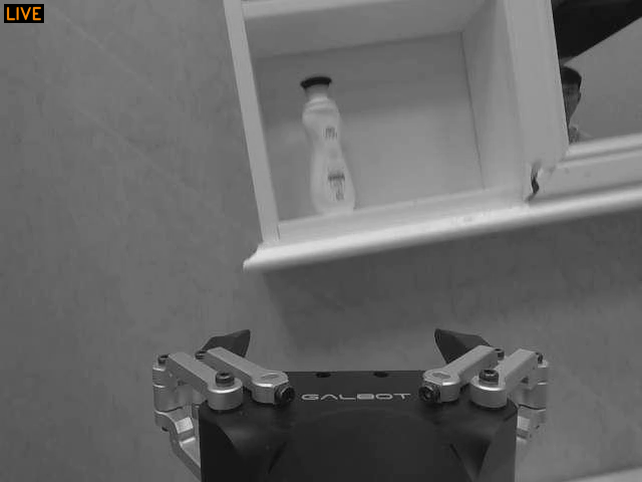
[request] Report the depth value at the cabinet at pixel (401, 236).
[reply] around 0.307 meters
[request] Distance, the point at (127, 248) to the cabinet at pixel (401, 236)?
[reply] around 0.267 meters
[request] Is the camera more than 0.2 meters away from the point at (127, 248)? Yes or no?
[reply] yes
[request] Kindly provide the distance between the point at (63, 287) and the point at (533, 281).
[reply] around 0.472 meters
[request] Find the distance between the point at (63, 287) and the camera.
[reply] around 0.388 meters
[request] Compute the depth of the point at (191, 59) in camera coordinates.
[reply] around 0.384 meters
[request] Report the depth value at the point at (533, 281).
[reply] around 0.404 meters
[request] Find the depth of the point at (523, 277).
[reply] around 0.403 meters
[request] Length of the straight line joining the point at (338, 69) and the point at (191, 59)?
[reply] around 0.145 meters
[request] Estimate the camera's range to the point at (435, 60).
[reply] around 0.391 meters
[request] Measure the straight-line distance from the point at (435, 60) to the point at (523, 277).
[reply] around 0.235 meters
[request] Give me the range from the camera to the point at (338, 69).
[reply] around 0.387 meters
